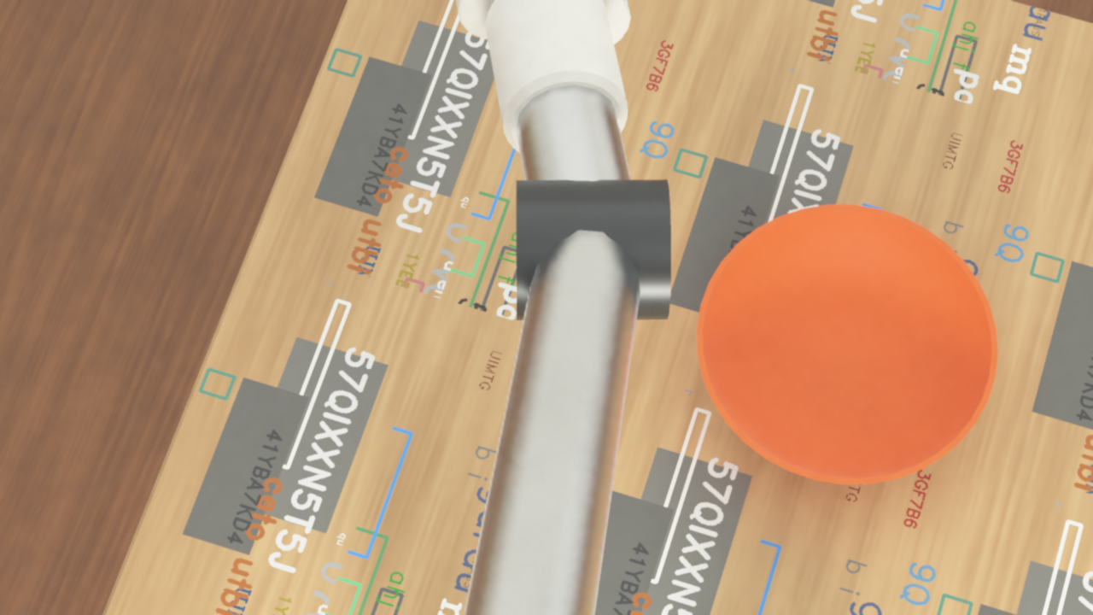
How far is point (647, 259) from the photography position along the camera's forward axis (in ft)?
3.12

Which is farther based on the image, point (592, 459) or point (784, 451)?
point (784, 451)

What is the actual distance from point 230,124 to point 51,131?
14.5 centimetres

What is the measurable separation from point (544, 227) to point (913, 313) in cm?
41.7

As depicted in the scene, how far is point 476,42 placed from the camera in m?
1.39

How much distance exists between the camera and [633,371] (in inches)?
51.90

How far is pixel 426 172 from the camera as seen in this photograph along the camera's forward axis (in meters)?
1.36

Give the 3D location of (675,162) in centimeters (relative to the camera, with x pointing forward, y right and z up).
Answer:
(136.3, 6.8, 7.6)

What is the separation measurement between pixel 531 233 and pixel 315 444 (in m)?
0.38

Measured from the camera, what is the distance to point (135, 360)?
6.691 feet

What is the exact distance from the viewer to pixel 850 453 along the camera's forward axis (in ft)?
4.24

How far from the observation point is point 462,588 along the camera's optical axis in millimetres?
1274

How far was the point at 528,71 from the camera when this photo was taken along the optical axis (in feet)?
3.32

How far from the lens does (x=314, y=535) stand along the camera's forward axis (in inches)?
50.56

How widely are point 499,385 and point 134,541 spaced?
0.20 m

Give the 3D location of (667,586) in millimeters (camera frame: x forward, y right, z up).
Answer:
(1275, 59, -137)

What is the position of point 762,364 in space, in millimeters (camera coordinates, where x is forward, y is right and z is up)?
(1316, 109, -29)

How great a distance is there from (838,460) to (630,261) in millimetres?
367

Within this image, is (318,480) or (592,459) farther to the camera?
(318,480)

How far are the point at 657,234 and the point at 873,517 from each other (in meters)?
0.38
